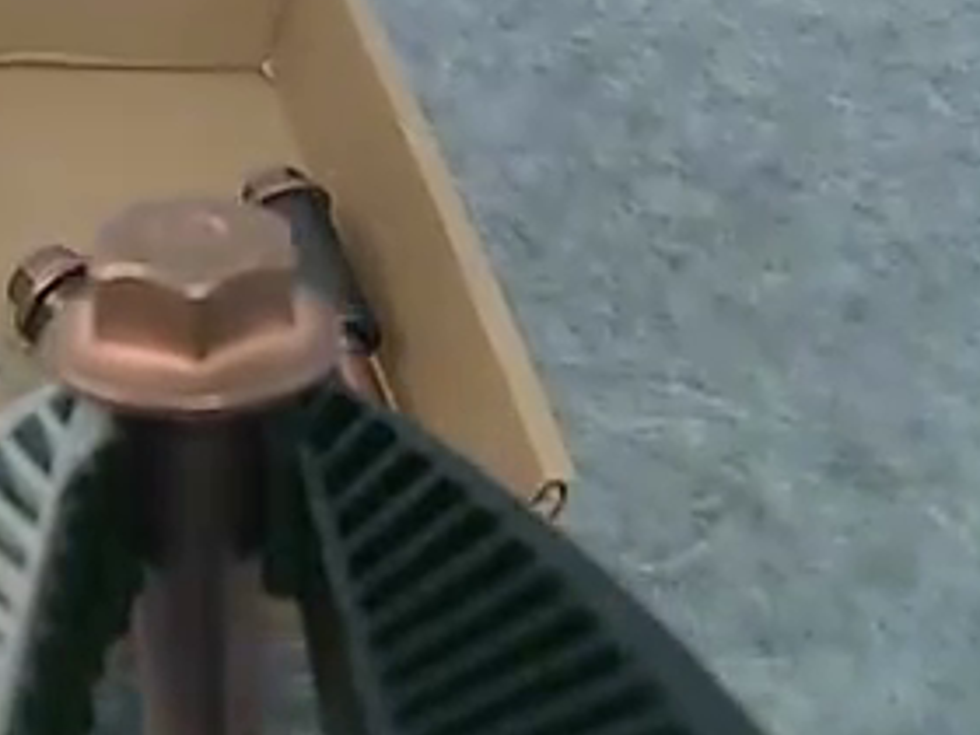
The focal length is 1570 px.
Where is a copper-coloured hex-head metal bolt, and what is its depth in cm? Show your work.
Position in the image: (54, 267)
Edges: (12, 325), (68, 248)
Size in pixels = √((68 − 12)² + (325 − 248)²) = 95 px
True size ≈ 1.7 cm
Depth = focal length × true size ÷ size in pixels = 1570 × 1.7 ÷ 95 = 28.1 cm
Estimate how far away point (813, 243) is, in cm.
37.8
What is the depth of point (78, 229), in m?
0.325
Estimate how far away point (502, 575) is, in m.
0.096
